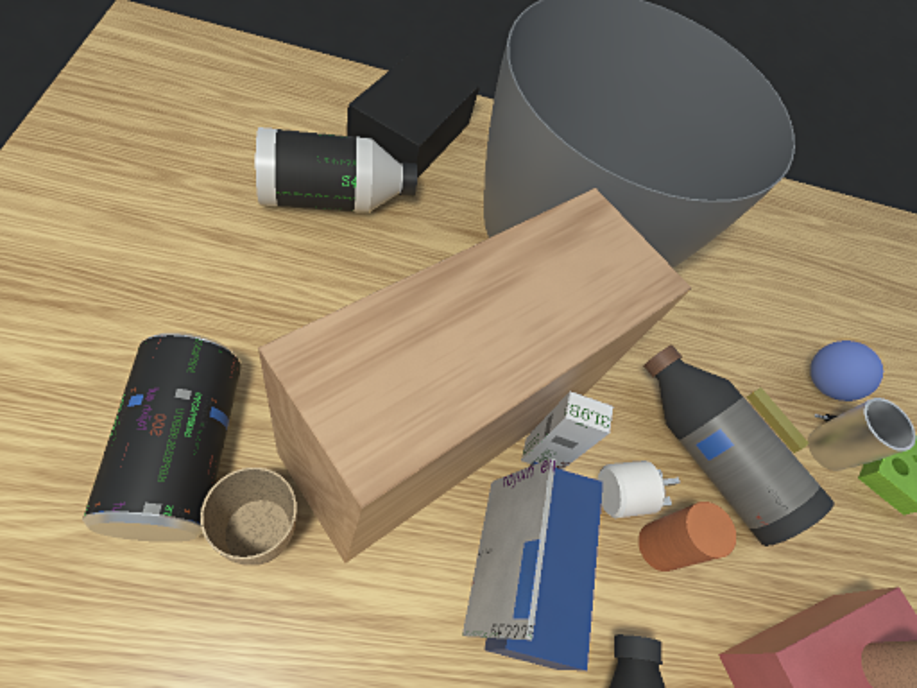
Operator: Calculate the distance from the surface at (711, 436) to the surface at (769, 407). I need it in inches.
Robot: about 4.5 inches
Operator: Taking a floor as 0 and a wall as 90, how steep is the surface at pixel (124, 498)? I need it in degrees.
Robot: about 10 deg
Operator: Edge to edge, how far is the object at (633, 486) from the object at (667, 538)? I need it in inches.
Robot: about 0.2 inches
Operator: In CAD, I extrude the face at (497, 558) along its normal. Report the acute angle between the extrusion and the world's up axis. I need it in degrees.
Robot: about 76 deg
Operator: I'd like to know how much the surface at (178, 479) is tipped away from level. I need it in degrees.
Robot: about 34 deg
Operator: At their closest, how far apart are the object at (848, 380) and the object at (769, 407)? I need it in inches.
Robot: about 2.0 inches
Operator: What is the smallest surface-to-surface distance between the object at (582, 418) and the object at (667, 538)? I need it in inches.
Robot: about 3.0 inches
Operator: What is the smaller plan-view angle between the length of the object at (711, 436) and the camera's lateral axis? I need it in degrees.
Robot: about 56 deg
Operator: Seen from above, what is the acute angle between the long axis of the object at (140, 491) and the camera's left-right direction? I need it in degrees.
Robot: about 90 deg
